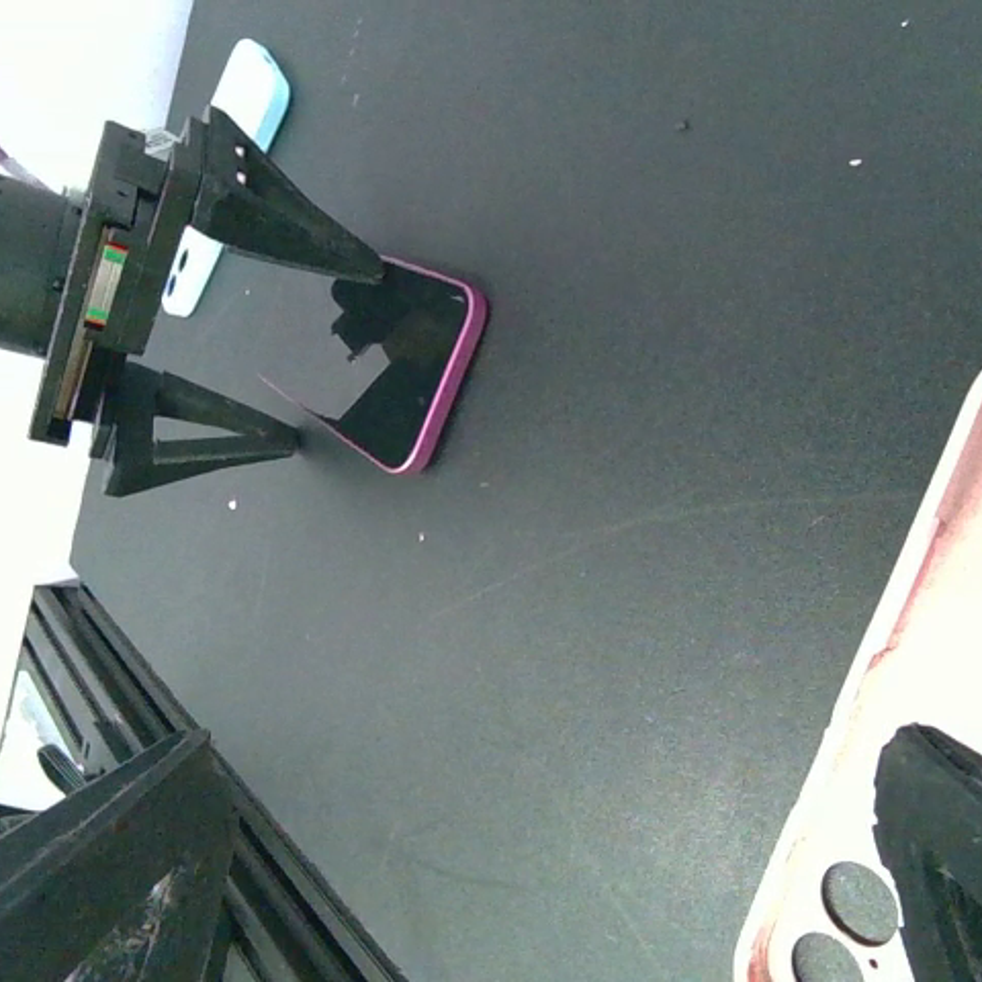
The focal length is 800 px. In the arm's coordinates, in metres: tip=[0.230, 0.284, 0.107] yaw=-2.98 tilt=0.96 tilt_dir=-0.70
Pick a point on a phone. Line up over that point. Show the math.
Phone: pixel (381, 373)
Spot straight below the gripper: (874, 727)
Gap right in the picture ≈ -0.175 m
Gap up in the picture ≈ 0.123 m
Picture right, in the arm's axes = (cos(yaw), sin(yaw)) = (cos(-2.98), sin(-2.98)) = (-0.987, -0.161)
Picture up, in the arm's axes = (-sin(yaw), cos(yaw)) = (0.161, -0.987)
Move = gap right × picture right + gap up × picture up = -0.175 × (-0.987, -0.161) + 0.123 × (0.161, -0.987) = (0.193, -0.093) m
Goal = tip + move = (0.230, 0.284) + (0.193, -0.093) = (0.423, 0.191) m
Distance to move = √(0.193² + (-0.093)²) = 0.214 m
Lined up already (within 0.02 m)? 0.214 ≥ 0.02, so no
